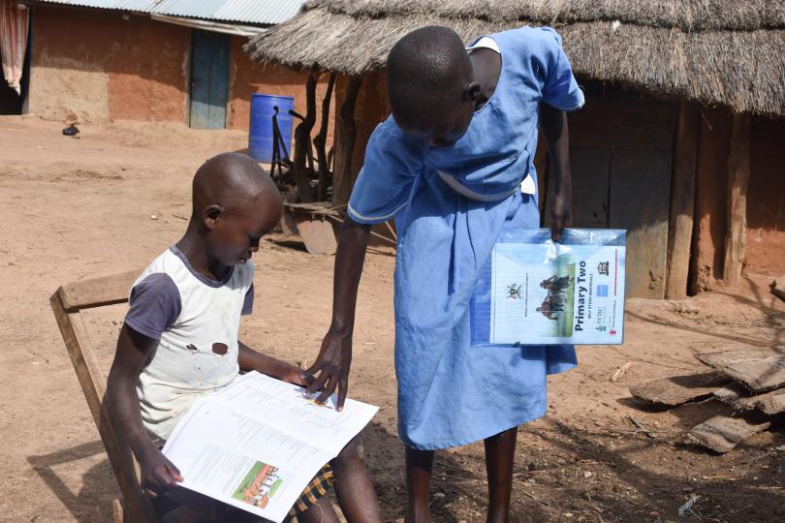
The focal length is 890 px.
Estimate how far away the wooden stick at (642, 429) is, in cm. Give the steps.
Edges: (626, 415), (655, 440)
True size ~ 18.4 cm
Apparent size = sqrt((655 - 626)**2 + (440 - 415)**2) = 38 px
Depth = focal length * true size / apparent size = 890 * 18.4 / 38 = 430.9 cm
